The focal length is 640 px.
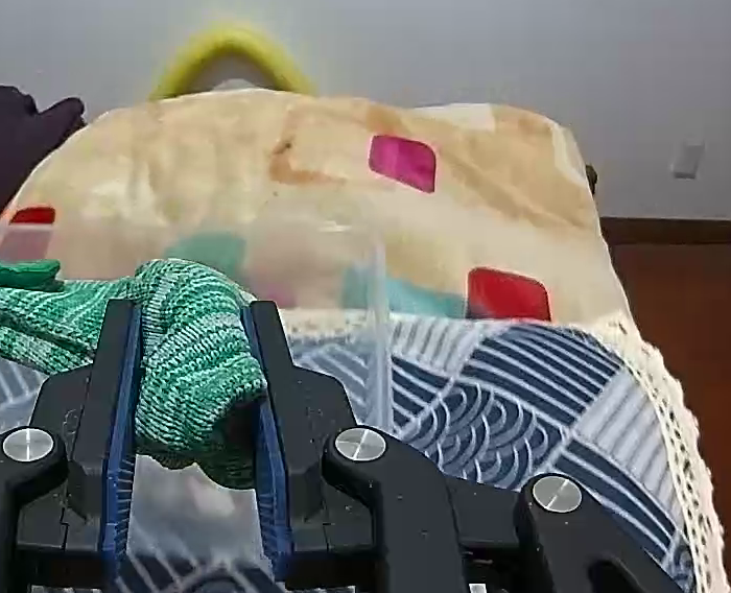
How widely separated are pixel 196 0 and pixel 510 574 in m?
1.565

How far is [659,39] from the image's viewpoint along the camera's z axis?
147.5 cm

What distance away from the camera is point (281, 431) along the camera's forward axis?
0.286 ft

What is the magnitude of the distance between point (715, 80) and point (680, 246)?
0.497 m

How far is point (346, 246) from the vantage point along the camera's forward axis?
34.0 cm

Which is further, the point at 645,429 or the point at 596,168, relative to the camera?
the point at 596,168

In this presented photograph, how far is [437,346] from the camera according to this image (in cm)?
35.5

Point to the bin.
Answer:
(369,311)

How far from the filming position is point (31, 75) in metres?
1.476

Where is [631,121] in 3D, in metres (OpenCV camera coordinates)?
(0.742, -0.422, 1.607)

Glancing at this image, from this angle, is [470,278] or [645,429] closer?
[645,429]

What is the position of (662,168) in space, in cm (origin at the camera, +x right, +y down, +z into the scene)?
(86.8, -30.9, 168.9)

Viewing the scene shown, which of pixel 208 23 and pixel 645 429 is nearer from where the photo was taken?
pixel 645 429

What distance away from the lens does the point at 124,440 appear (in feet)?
0.277

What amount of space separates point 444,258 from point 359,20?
1.004 meters

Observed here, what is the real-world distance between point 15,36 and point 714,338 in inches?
78.75

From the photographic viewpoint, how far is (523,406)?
300mm

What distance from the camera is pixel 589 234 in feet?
2.505

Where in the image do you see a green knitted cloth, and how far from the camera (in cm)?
(181, 329), 11.5 cm
